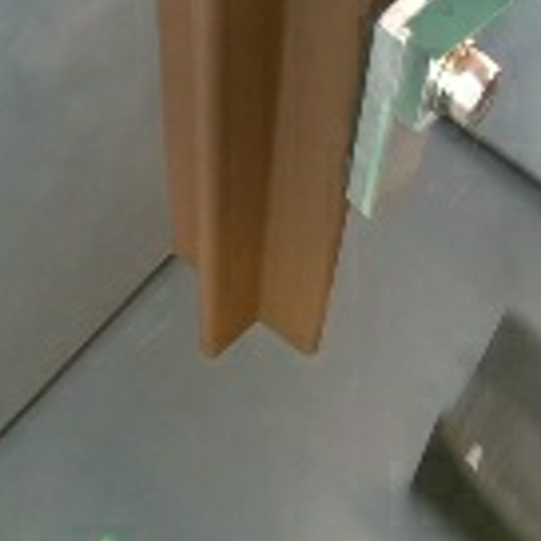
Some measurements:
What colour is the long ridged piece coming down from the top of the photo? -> The long ridged piece is brown.
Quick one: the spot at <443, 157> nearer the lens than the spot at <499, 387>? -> no
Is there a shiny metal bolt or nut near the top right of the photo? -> Yes, there is a shiny metal fastener near the top right.
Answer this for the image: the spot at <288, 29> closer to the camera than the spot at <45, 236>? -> yes
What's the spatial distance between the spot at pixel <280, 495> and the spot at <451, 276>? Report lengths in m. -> 0.182 metres
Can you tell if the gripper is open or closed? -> No, the photo doesn't show clearly whether the gripper is open or closed.
